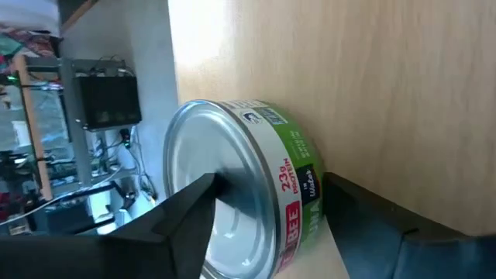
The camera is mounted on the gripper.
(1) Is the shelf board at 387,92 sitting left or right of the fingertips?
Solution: In this image, the shelf board at 387,92 sits on the gripper's right.
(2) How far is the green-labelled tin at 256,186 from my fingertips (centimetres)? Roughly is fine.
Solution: From the fingertips, the distance to the green-labelled tin at 256,186 comes to 2 cm.
